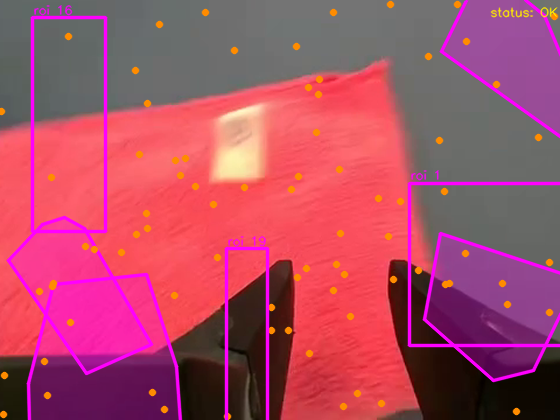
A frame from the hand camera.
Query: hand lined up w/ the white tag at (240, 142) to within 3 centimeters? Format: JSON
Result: {"estimate": false}
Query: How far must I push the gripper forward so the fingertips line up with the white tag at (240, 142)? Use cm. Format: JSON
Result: {"estimate_cm": 8.9}
